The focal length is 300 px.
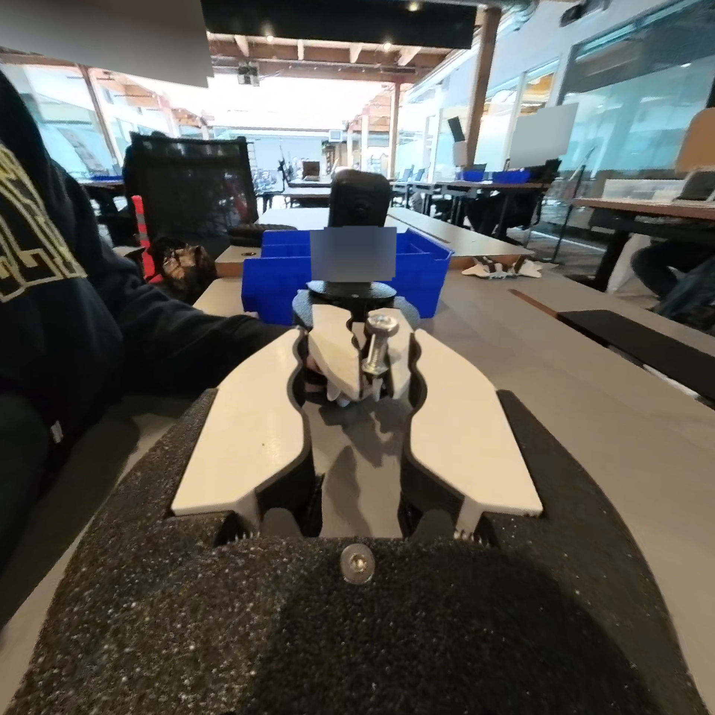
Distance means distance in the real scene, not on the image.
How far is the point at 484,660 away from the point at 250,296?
42.0cm

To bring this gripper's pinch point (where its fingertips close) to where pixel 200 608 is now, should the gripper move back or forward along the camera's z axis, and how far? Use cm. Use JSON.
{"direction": "back", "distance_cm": 9.9}

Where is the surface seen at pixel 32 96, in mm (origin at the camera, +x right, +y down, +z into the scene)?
(-4855, -3902, 4487)

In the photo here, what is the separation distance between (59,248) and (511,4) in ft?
18.548

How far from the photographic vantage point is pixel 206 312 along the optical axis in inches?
19.12

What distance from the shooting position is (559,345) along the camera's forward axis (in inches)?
15.77

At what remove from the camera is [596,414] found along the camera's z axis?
28.5cm

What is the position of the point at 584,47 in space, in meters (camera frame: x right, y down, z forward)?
(3.044, -4.157, 4.022)

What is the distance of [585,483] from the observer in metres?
0.065

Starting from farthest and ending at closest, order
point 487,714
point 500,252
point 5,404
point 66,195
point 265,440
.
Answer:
point 500,252 > point 66,195 > point 5,404 > point 265,440 > point 487,714

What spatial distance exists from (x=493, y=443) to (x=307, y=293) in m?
0.196

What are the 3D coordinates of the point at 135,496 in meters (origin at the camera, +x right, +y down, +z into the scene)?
(-0.046, 0.029, 0.062)

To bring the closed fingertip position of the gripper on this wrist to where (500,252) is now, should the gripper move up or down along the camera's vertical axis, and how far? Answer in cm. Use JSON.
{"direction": "up", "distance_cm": 25.0}

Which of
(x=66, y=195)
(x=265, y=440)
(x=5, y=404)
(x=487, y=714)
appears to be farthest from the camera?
(x=66, y=195)

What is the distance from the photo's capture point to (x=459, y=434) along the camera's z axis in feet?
0.250

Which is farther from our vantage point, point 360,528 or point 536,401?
point 536,401

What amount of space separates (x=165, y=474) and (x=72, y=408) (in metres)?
0.244

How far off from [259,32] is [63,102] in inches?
136.48

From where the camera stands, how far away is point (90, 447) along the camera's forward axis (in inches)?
9.70

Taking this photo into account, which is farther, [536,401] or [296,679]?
[536,401]

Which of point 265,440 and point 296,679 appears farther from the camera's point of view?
point 265,440

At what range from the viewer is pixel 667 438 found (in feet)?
0.850

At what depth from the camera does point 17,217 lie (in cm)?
19.4

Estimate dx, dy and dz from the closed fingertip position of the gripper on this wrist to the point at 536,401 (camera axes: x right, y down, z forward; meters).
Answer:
(0.179, 0.054, 0.158)

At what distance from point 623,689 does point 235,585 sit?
53 millimetres

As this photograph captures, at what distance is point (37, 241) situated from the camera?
0.674 feet

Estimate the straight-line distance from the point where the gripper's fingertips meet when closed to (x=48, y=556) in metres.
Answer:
0.224
